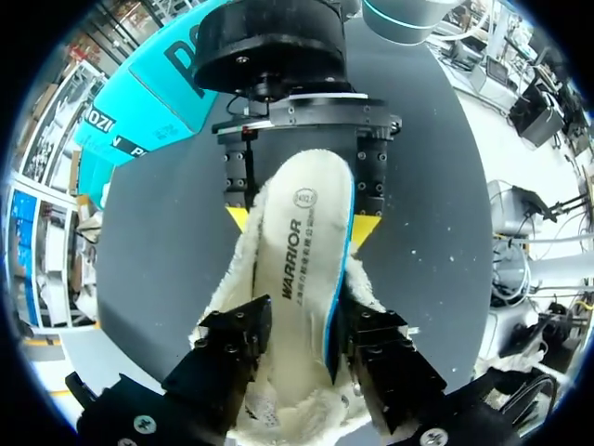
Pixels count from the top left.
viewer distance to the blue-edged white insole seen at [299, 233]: 11 centimetres
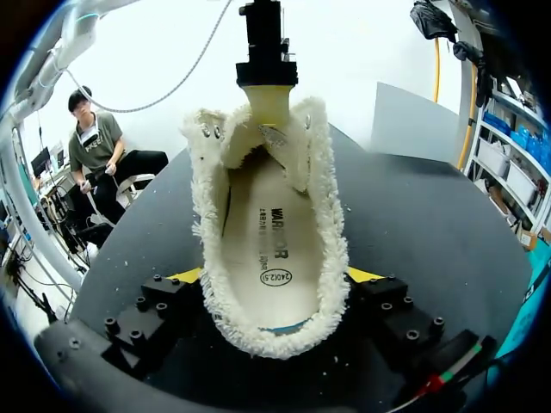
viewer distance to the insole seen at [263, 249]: 11 centimetres
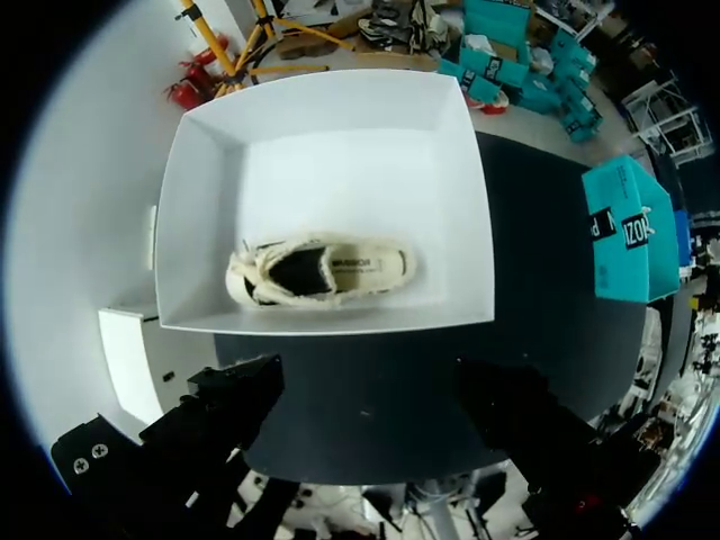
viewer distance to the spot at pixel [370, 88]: 24 centimetres
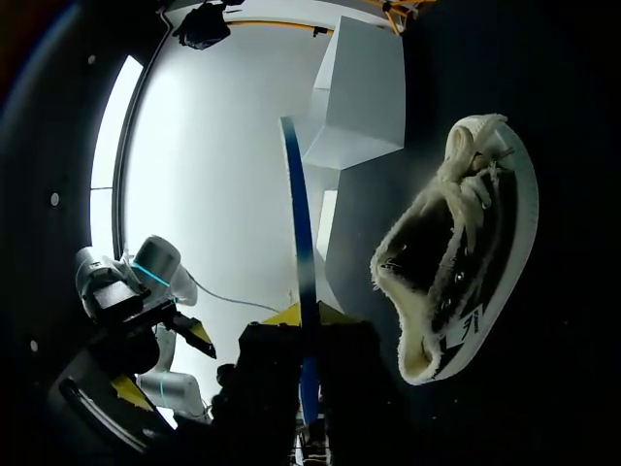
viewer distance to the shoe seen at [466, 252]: 10 centimetres
